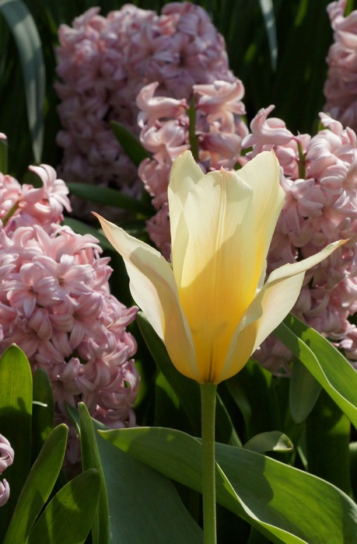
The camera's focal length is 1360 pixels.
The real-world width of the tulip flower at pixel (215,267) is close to 7 cm.
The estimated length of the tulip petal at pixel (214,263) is 7 cm.
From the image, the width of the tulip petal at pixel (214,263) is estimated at 3 cm.
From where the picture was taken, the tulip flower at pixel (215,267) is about 45 cm away.
